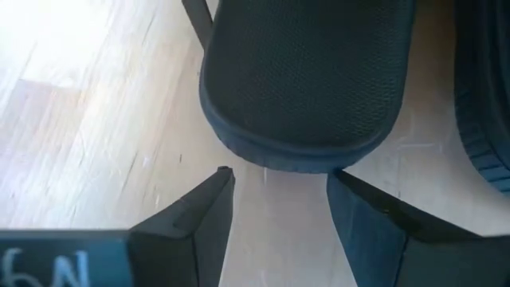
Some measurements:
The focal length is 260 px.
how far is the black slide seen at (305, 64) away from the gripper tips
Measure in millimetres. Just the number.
51
